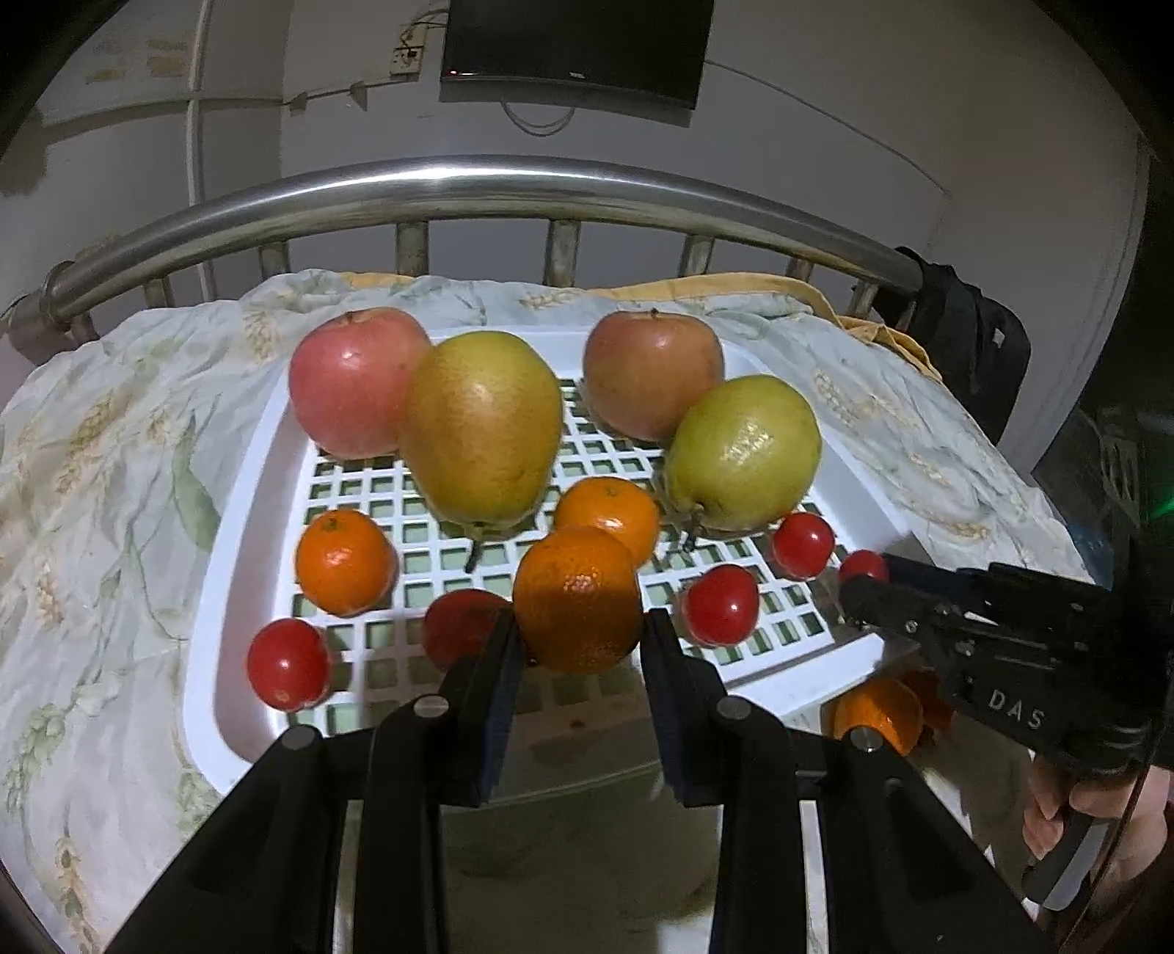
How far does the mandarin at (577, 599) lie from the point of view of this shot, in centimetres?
10.0 centimetres
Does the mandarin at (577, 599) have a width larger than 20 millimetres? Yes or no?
yes
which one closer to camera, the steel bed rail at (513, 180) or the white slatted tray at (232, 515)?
the white slatted tray
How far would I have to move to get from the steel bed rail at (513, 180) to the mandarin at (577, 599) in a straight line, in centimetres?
36.4 centimetres
